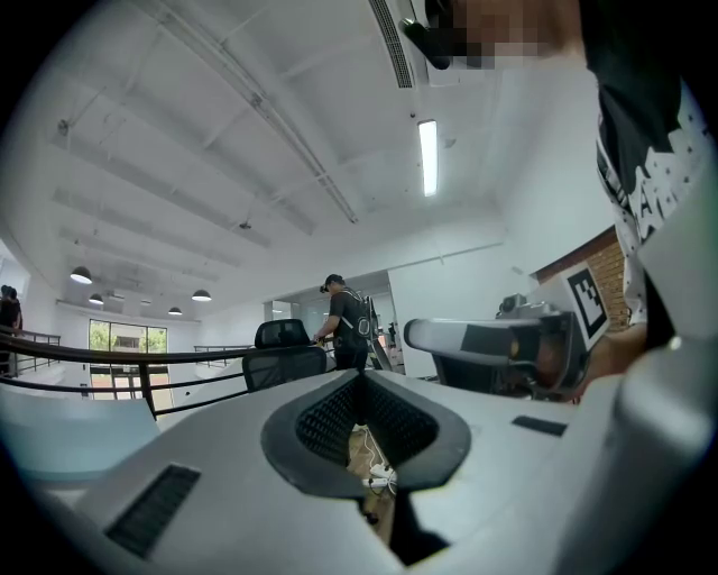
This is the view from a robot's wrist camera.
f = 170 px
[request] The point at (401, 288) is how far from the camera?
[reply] 3.15 metres.
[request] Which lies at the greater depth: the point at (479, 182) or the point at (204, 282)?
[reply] The point at (204, 282).
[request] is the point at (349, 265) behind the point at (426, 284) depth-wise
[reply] Yes.
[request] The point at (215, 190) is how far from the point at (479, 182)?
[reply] 4.92 metres.
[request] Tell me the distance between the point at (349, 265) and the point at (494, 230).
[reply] 3.01 metres.
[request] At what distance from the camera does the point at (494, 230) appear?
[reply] 2.63 metres.
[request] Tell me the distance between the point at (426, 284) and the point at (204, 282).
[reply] 7.03 metres.
